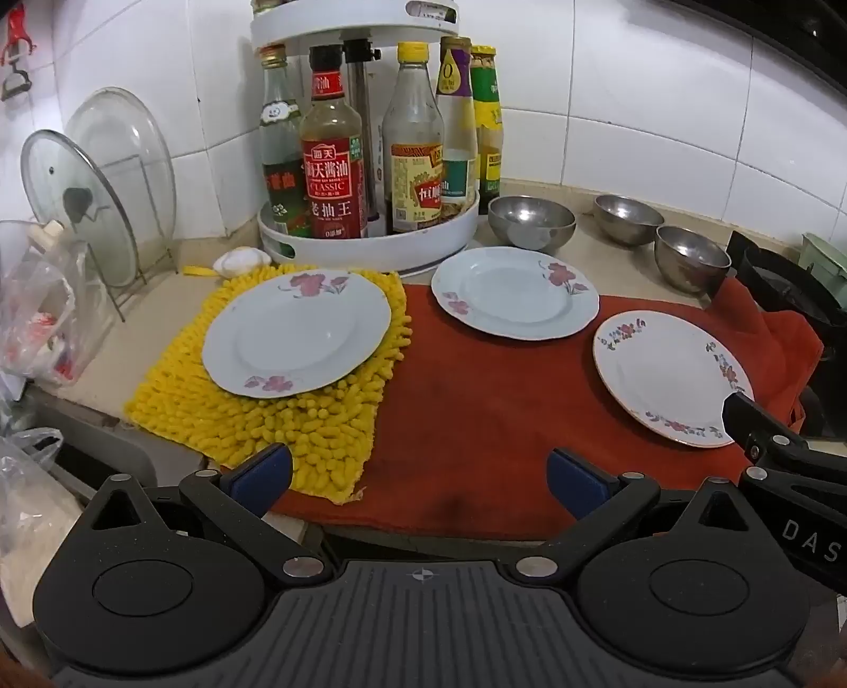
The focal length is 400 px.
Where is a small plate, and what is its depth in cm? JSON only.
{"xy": [501, 290], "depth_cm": 41.6}
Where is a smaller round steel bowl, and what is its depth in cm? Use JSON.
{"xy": [630, 223], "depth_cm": 47.5}
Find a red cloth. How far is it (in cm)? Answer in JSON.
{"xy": [475, 412], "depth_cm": 29.7}
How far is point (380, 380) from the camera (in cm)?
31.4
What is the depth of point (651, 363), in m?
0.325
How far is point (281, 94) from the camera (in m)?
0.337
